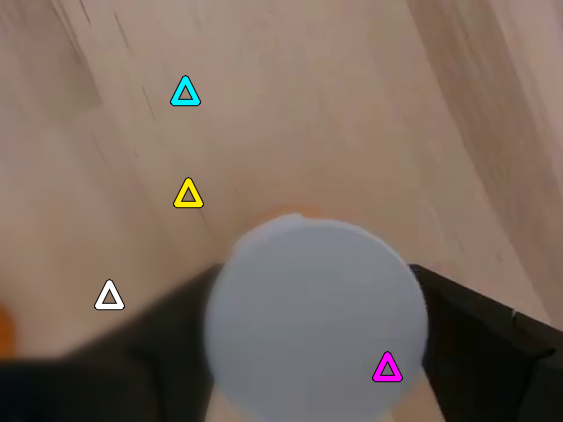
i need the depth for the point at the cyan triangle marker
13.4 centimetres
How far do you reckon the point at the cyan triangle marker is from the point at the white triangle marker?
7.9 centimetres
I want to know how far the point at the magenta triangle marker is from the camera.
7.4 centimetres
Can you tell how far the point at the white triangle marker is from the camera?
14.0 centimetres
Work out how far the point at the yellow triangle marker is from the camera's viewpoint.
13.7 centimetres
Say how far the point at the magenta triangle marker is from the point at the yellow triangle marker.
9.1 centimetres
